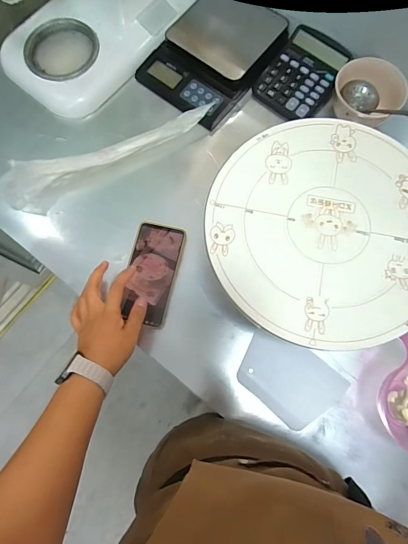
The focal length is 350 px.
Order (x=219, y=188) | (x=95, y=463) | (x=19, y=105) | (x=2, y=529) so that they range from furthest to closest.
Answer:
1. (x=95, y=463)
2. (x=19, y=105)
3. (x=219, y=188)
4. (x=2, y=529)

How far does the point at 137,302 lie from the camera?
496mm

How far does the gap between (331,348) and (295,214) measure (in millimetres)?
161

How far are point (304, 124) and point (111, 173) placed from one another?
31.8 centimetres

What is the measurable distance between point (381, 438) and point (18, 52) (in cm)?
89.9

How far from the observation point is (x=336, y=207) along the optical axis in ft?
1.403

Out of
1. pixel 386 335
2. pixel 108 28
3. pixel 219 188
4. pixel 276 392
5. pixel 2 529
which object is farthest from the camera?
pixel 108 28

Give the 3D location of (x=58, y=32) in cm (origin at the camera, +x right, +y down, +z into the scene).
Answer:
(-27.5, -45.1, 66.0)

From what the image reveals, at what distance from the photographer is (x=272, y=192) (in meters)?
0.433

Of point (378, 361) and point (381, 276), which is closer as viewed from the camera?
point (381, 276)

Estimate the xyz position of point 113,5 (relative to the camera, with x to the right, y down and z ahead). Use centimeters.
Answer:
(-16.3, -47.8, 62.8)

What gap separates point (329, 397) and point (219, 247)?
28.0cm

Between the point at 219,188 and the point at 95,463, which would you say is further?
the point at 95,463

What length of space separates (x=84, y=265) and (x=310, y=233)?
37.3 centimetres

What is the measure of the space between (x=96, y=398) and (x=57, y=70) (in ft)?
1.927

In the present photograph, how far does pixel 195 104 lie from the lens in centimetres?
62.1

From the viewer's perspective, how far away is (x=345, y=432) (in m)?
0.502

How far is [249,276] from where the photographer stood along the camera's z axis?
410 mm

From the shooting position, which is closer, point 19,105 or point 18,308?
point 19,105

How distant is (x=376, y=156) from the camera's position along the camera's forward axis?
1.463 feet

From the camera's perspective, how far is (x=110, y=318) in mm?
471

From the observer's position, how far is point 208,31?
635 mm

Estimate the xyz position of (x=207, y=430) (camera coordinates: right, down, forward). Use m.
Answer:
(0.005, 0.206, 0.455)
